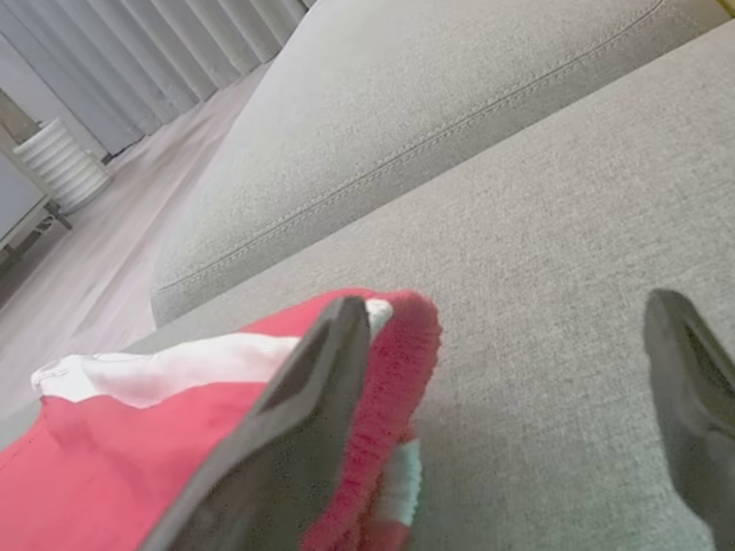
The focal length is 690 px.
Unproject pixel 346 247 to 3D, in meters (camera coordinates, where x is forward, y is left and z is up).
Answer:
(0.343, 0.009, 0.014)

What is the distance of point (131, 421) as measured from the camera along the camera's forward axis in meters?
0.242

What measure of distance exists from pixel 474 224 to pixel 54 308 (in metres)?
2.236

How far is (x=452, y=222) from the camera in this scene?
0.285 meters

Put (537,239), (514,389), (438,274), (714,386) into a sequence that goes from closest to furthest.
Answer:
(714,386) → (514,389) → (537,239) → (438,274)

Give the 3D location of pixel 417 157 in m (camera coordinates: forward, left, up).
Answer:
(0.528, -0.039, 0.091)

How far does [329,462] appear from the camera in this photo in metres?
0.090

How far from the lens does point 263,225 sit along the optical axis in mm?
590

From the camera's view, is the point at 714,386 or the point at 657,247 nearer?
the point at 714,386

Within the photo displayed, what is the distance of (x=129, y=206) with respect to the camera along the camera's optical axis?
112.89 inches

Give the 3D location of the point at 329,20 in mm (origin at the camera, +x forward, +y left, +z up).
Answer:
(995, 52, 364)

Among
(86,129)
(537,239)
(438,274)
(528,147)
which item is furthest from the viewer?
(86,129)

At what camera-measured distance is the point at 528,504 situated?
152 millimetres

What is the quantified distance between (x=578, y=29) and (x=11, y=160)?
10.180 feet

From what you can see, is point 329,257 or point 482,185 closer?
point 482,185

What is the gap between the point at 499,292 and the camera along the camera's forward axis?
0.218m

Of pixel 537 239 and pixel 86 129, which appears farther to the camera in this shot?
pixel 86 129

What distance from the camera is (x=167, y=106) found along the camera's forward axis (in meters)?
4.026

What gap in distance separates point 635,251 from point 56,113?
4250mm

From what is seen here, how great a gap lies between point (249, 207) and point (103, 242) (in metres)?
2.160

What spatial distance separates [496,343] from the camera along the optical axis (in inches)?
7.83

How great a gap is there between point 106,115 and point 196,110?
57.3 cm

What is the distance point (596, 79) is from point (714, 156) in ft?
0.964
